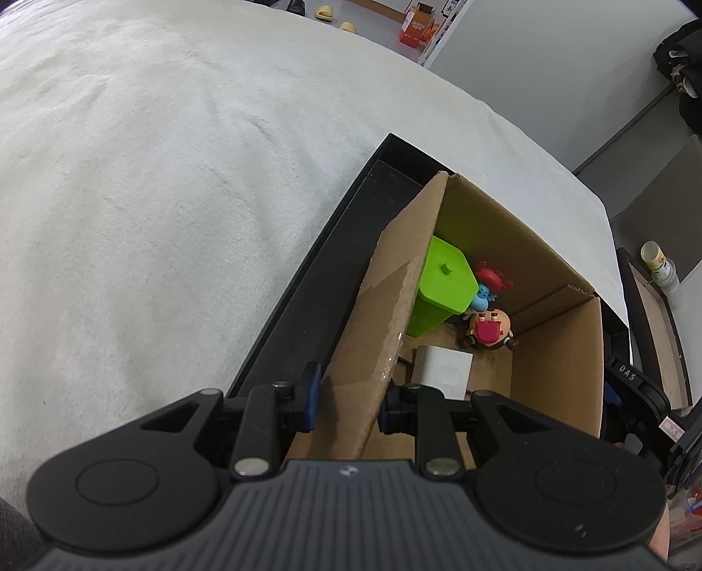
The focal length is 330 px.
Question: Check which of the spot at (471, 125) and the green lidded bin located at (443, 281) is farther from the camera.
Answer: The spot at (471, 125).

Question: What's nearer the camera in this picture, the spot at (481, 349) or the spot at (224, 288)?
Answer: The spot at (224, 288).

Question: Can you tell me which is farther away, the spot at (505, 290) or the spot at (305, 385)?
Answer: The spot at (505, 290).

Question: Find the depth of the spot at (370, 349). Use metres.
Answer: 0.13 metres.

